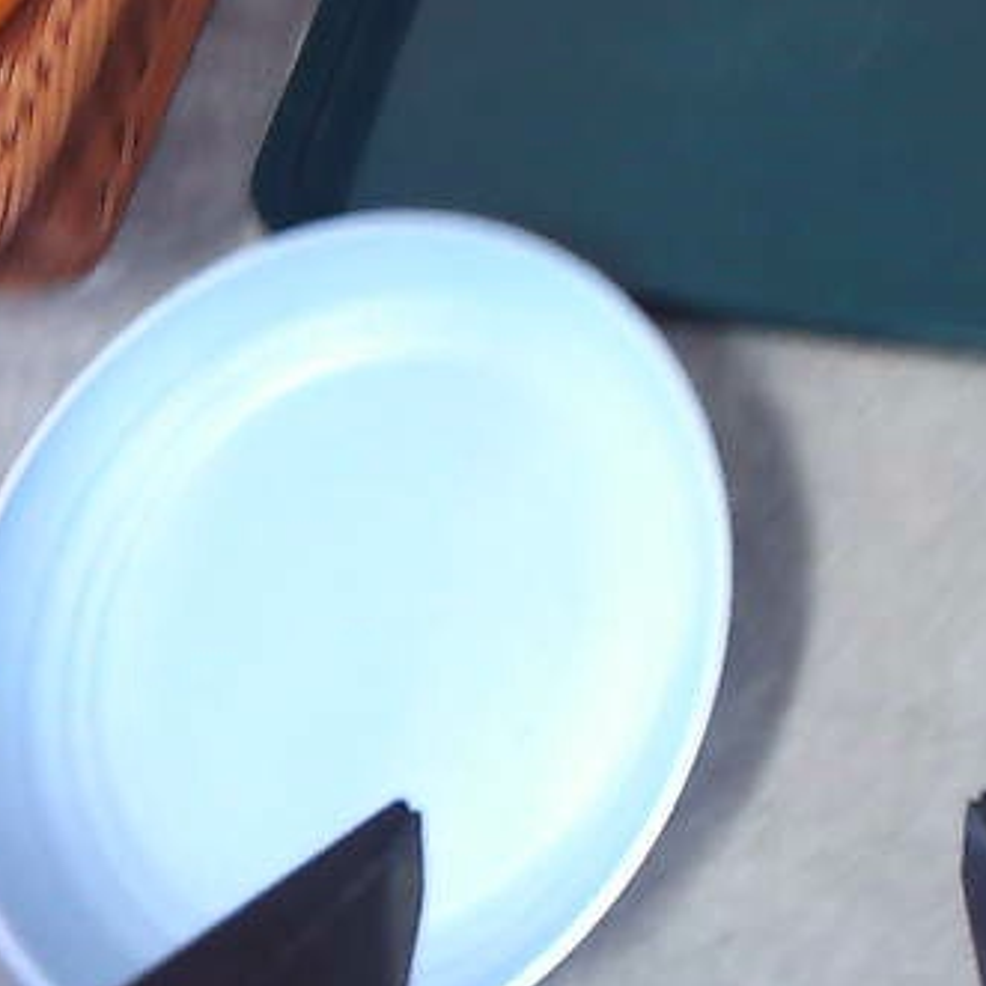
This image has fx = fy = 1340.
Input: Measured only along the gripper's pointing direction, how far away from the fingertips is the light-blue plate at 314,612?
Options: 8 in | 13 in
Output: 8 in
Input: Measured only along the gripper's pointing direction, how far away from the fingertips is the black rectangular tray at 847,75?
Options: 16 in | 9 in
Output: 9 in
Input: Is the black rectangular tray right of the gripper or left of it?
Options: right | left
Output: right
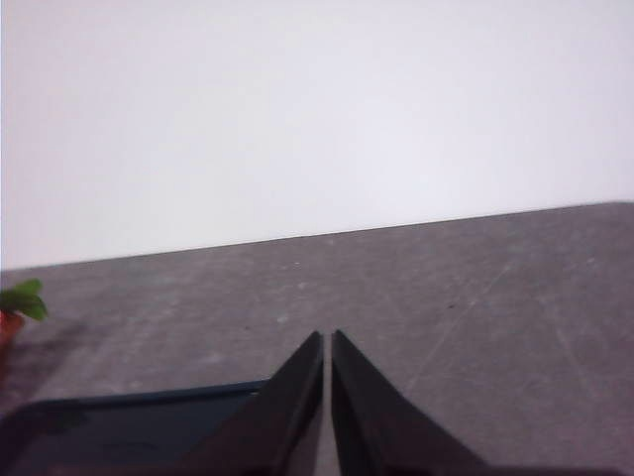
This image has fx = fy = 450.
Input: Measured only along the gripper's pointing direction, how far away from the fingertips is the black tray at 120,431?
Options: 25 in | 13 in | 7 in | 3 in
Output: 7 in
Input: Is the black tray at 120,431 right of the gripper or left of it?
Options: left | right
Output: left
